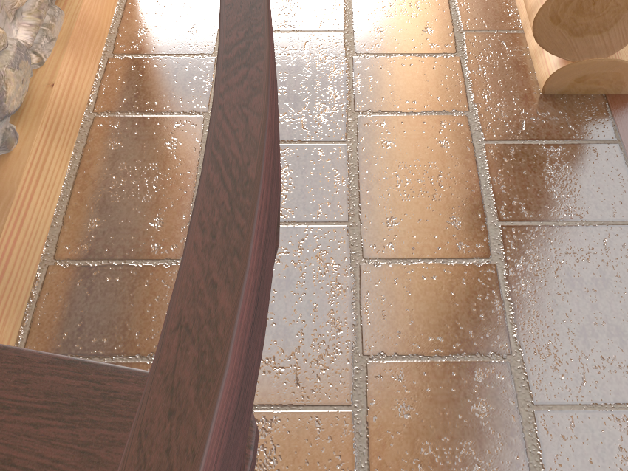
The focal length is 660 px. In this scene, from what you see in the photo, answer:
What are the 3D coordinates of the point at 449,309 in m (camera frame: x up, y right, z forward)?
(-0.19, 0.34, 1.64)

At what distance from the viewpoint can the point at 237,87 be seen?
0.71 ft

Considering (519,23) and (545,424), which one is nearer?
(545,424)

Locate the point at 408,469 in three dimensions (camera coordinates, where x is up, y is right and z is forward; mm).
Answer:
(-507, 206, 1426)

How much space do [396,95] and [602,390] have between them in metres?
1.07

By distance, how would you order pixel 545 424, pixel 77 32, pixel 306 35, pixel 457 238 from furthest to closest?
pixel 306 35
pixel 77 32
pixel 457 238
pixel 545 424

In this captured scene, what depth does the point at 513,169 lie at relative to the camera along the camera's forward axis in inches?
74.7

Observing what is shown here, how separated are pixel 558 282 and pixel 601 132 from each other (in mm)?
580

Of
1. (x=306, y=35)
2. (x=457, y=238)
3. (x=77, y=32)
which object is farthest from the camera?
(x=306, y=35)

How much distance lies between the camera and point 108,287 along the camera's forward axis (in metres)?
1.70

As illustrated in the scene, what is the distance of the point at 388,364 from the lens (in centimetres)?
156

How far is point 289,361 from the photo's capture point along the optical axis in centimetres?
157

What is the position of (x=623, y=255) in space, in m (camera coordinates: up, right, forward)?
(-0.05, 0.82, 1.72)

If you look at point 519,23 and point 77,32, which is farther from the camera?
point 519,23

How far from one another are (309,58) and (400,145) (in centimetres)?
48

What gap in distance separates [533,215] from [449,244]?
26 centimetres

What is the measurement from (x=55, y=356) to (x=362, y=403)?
960 millimetres

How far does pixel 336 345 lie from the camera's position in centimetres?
160

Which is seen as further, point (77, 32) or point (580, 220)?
point (77, 32)

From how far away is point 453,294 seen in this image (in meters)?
1.67

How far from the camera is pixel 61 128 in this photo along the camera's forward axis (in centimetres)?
189

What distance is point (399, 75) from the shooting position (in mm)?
2132

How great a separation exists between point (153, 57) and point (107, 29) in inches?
8.7
